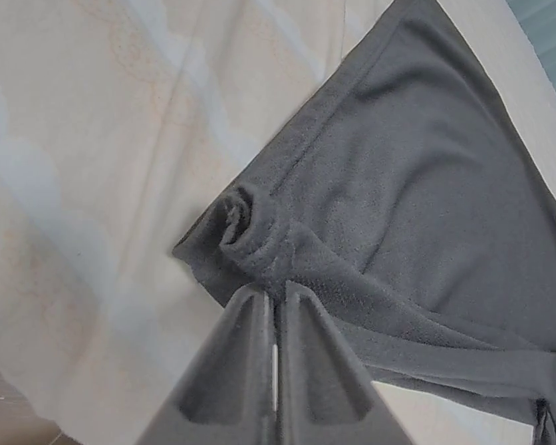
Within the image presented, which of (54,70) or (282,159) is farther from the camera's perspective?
(282,159)

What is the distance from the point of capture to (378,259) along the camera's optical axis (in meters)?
0.177

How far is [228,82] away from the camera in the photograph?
14.0cm

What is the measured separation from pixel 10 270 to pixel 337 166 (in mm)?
141

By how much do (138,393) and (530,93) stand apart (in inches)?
32.66

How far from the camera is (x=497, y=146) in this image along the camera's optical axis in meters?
0.325

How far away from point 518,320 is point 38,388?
0.344 metres

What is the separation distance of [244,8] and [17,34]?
107mm

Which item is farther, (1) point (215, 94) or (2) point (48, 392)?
(1) point (215, 94)

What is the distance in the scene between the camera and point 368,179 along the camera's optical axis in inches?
7.11

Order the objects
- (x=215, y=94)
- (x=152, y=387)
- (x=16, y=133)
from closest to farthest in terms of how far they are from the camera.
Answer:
1. (x=16, y=133)
2. (x=152, y=387)
3. (x=215, y=94)

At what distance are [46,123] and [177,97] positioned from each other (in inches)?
1.90

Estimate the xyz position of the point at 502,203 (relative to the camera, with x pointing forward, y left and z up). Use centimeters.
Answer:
(29.9, -21.2, 0.6)

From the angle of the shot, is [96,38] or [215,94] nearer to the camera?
[96,38]

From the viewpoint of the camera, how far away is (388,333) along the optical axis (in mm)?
172

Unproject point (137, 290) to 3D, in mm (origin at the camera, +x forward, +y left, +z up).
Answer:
(110, 45, -23)

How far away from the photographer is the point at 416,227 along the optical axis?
0.204 m

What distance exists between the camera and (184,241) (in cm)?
11.8

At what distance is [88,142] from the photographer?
10.2 centimetres

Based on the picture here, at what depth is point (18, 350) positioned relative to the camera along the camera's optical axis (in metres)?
0.092

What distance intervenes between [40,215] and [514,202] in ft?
1.280

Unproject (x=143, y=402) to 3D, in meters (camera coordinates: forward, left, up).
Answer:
(0.111, 0.043, -0.062)

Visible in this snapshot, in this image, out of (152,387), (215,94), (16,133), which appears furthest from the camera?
(215,94)
